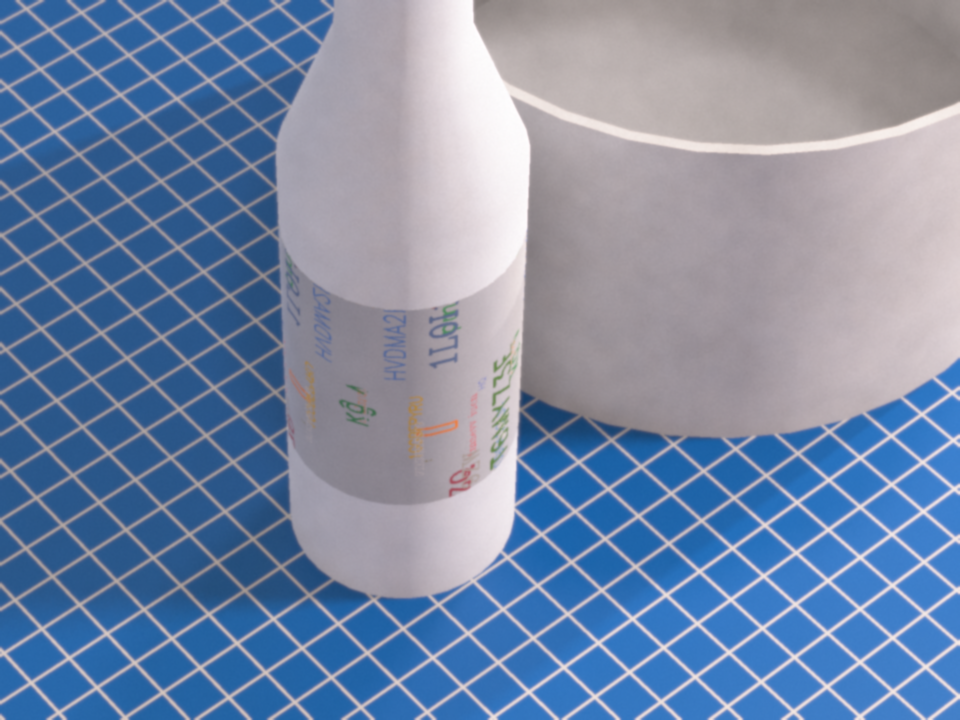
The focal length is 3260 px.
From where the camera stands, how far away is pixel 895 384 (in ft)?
2.940

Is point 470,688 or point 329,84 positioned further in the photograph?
point 470,688

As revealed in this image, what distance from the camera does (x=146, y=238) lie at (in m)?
0.936

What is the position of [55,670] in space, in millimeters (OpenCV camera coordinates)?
(-109, 80, 838)

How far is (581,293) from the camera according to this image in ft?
2.812

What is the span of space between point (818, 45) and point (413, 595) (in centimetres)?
23.8

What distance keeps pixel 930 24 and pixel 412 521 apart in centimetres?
26.4

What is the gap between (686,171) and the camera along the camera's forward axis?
31.86 inches

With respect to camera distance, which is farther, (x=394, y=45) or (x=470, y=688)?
(x=470, y=688)

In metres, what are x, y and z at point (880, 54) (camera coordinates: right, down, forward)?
(0.121, -0.092, 0.985)

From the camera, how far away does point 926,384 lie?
906 mm

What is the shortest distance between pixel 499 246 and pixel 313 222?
0.147 feet

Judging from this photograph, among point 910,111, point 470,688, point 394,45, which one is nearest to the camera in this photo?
point 394,45

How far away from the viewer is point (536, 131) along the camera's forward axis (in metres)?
0.818

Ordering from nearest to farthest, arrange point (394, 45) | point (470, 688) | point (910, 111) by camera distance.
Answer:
1. point (394, 45)
2. point (470, 688)
3. point (910, 111)

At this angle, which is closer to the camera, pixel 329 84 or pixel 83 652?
pixel 329 84

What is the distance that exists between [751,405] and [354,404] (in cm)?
13.4

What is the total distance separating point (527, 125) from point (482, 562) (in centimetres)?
12.0

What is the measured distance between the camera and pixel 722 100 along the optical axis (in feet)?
3.185

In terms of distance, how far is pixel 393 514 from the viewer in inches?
32.59

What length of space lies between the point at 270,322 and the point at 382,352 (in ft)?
0.464

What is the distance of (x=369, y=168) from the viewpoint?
0.741m

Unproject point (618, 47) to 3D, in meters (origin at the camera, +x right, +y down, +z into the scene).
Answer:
(0.042, -0.094, 0.985)
